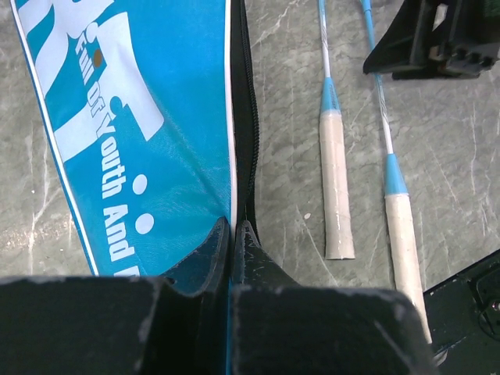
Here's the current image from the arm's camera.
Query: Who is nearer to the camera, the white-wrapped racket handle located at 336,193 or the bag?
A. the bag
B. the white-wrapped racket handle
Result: A.
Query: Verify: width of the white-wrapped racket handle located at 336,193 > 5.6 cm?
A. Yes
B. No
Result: B.
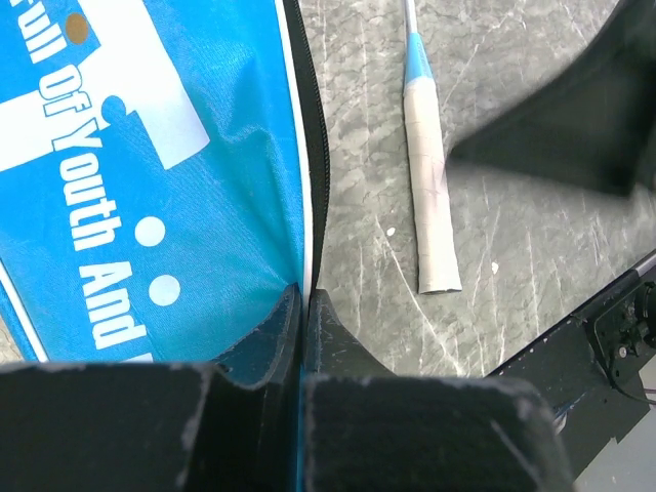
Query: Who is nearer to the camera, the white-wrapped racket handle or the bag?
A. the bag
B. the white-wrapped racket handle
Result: A.
